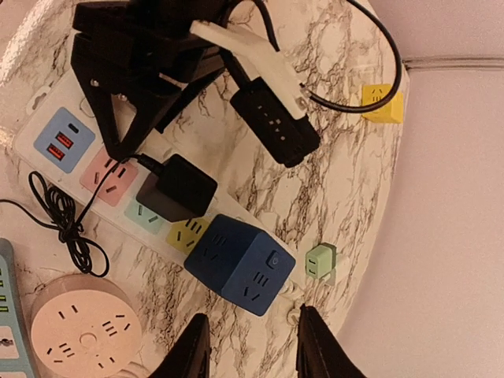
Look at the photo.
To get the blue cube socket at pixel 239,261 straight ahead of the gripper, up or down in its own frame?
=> down
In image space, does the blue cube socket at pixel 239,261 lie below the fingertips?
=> no
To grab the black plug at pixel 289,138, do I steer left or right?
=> right
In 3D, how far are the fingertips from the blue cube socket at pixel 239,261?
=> roughly 3.7 in
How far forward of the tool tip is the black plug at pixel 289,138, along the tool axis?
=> roughly 3.0 in
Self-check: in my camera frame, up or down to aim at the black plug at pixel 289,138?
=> up
